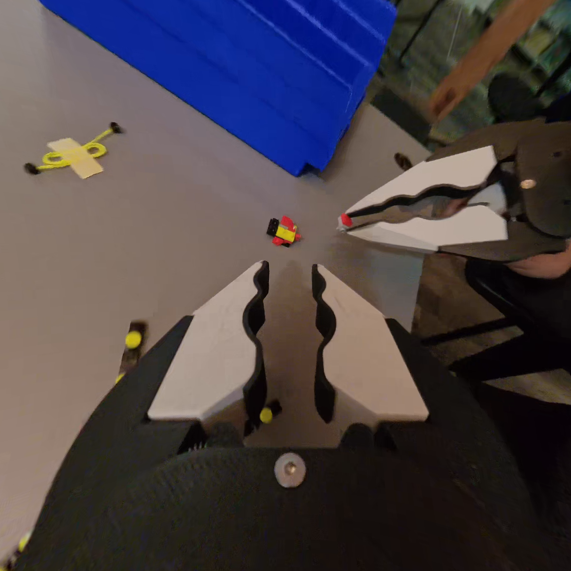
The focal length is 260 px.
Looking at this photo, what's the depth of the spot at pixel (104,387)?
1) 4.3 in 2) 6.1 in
2)
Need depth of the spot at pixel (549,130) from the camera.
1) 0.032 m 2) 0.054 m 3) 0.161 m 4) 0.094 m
3)
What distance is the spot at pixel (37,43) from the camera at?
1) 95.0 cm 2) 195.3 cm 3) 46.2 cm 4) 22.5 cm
4)
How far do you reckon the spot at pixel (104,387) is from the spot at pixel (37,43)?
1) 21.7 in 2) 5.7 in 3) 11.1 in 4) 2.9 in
3)
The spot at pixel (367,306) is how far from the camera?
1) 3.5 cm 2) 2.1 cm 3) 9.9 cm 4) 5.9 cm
3)
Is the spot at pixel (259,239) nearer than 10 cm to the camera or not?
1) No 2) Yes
1)
